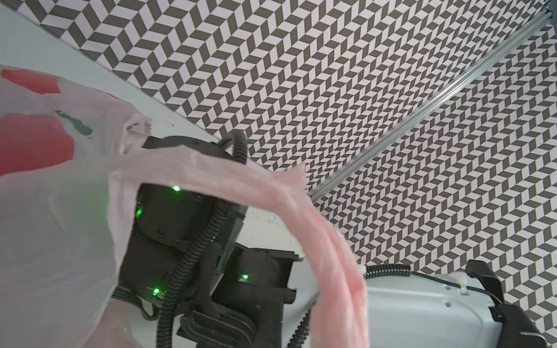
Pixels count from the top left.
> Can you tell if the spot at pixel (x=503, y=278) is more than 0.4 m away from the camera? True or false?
True.
